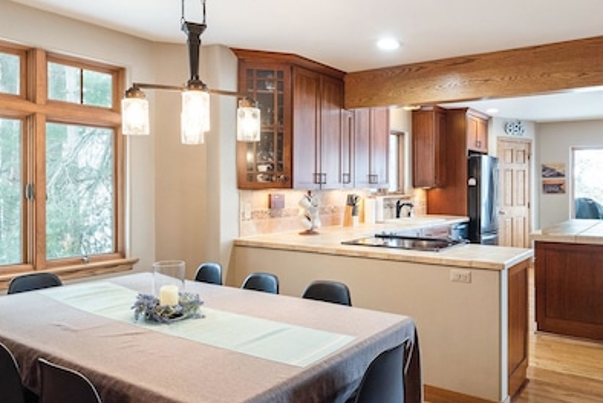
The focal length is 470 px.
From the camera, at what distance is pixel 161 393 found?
137cm

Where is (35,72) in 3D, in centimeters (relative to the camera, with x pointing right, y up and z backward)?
(-169, 84, -328)

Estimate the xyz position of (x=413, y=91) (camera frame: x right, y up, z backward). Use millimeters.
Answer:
(988, 956, -3969)

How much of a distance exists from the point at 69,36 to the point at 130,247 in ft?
5.08

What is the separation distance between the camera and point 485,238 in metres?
5.92

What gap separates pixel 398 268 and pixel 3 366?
7.10ft

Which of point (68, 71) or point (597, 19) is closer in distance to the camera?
point (597, 19)

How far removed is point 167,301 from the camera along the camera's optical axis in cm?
210

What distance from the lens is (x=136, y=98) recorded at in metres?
2.14

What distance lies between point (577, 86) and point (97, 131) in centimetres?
350

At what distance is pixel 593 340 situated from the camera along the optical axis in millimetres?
3841

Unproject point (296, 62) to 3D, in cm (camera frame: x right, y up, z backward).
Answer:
(-2, 117, -395)

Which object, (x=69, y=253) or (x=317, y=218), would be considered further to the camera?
(x=317, y=218)

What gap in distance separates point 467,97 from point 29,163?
3.15 m

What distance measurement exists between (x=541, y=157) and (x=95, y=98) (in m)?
6.81

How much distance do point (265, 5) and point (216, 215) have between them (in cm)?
165

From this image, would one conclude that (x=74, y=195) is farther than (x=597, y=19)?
Yes

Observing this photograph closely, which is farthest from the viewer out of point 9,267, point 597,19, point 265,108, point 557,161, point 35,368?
point 557,161

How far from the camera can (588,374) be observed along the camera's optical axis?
320 centimetres

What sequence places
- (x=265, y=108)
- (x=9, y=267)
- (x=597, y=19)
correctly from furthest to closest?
1. (x=265, y=108)
2. (x=9, y=267)
3. (x=597, y=19)

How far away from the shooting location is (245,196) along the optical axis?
403cm

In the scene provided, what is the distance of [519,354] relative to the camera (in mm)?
2987

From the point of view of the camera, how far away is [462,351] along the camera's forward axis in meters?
2.83
